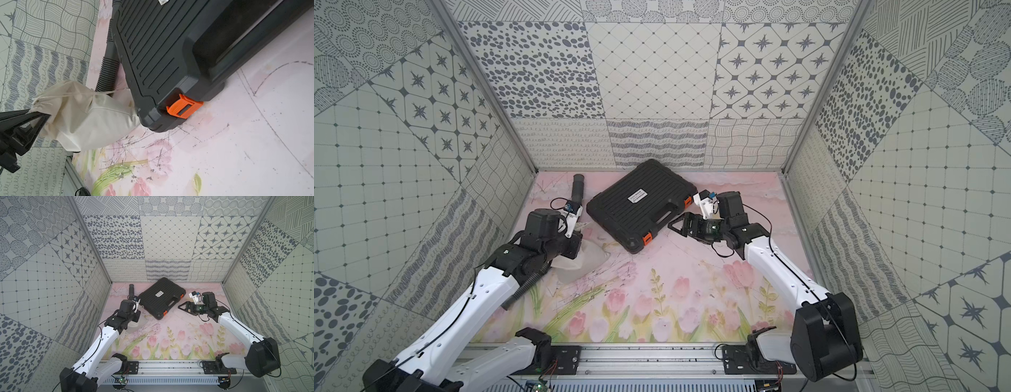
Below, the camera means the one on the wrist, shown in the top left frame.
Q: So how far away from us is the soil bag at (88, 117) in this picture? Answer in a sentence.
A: The camera is separated from the soil bag at (88, 117) by 0.353 m.
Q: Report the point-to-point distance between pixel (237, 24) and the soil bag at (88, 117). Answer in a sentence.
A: The distance of pixel (237, 24) from the soil bag at (88, 117) is about 0.291 m.
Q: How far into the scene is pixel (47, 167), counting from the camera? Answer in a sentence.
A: The estimated depth of pixel (47, 167) from the camera is 0.680 m.
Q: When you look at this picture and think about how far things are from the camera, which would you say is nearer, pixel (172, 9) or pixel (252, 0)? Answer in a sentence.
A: When pixel (172, 9) and pixel (252, 0) are compared by distance to the camera, the closer is pixel (252, 0).
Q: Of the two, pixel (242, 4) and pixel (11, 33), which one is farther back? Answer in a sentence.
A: For pixel (242, 4) versus pixel (11, 33), the deeper object is pixel (11, 33).
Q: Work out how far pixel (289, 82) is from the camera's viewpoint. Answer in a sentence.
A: Pixel (289, 82) is at a depth of 0.227 m.
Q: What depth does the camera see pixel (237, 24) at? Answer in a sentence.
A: From the viewpoint of this photo, pixel (237, 24) is 0.244 m away.
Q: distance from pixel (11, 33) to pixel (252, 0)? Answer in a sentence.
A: In the real scene, pixel (11, 33) and pixel (252, 0) are separated by 0.676 m, point to point.
